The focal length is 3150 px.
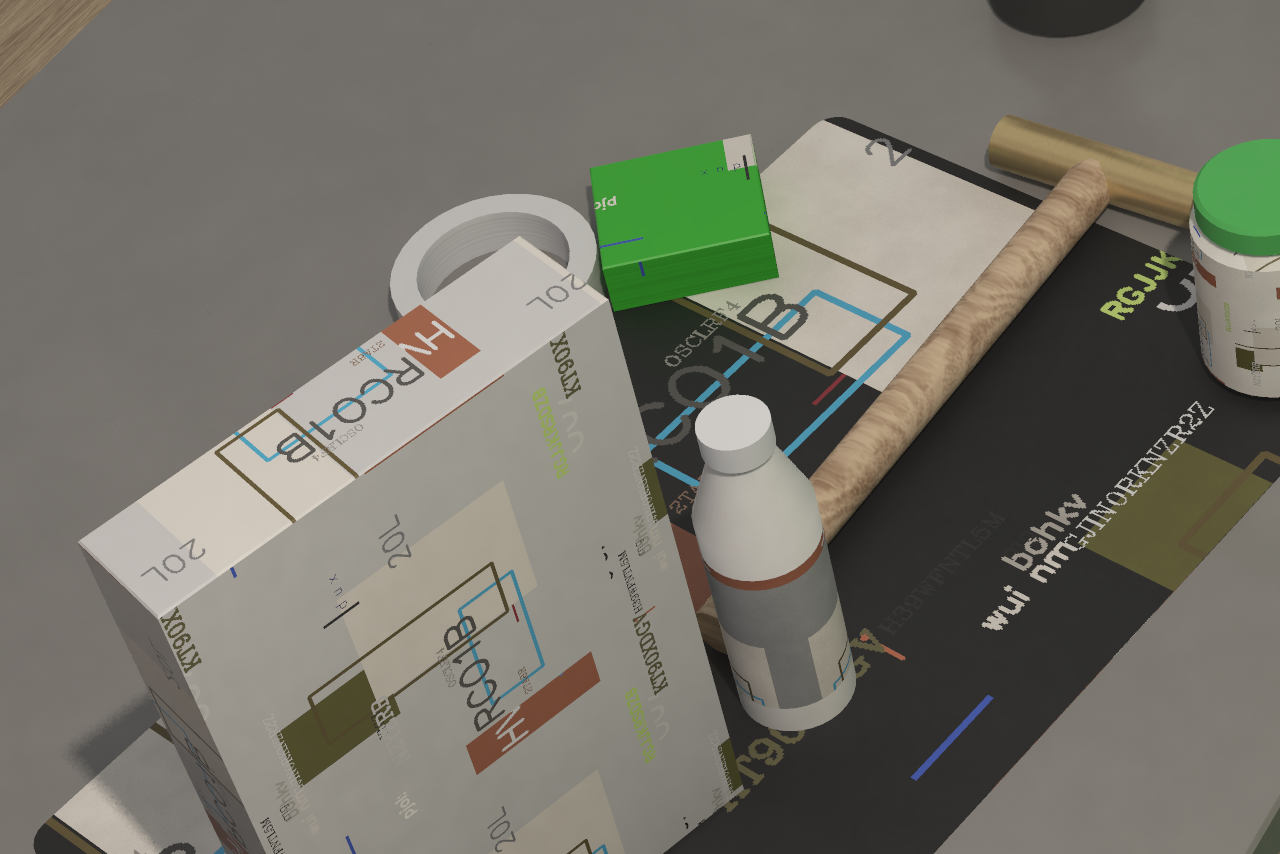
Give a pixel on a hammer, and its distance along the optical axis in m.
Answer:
[991,300], 1.438 m

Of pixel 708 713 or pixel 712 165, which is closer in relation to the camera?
pixel 708 713

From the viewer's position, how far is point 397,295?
152.0 cm

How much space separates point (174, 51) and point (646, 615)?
0.65m

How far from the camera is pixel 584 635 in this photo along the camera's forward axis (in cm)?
118.4

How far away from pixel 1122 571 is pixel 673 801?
22.4 cm

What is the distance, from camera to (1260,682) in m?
1.29

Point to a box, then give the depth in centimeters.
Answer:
[432, 597], 111.8 centimeters

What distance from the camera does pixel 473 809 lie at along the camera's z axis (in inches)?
46.90

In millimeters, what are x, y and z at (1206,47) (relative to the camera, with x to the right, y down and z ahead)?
(282, -189, 1569)

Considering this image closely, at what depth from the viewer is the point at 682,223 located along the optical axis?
150.8 cm

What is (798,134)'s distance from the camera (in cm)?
158.3

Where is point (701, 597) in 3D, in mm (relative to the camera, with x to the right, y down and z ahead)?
(27, 75, 1379)

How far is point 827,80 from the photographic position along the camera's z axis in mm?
1608

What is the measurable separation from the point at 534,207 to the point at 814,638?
1.149ft

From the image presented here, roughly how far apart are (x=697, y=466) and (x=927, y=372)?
113 millimetres

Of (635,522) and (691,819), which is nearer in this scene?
(635,522)

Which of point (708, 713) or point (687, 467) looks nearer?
point (708, 713)

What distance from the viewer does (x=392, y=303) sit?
1.55 m
